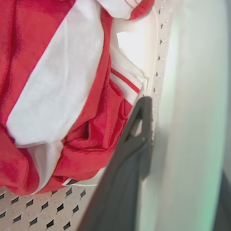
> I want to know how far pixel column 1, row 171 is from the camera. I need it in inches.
Roughly 8.5 in.
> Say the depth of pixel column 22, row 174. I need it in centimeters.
Roughly 21.4 cm.
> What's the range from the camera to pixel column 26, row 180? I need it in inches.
About 8.5 in from the camera.
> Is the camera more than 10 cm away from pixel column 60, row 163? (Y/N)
Y
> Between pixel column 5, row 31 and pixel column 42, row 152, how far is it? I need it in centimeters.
Just about 9.7 cm.
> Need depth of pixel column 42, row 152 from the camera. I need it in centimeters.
I'd say 22.1 cm.
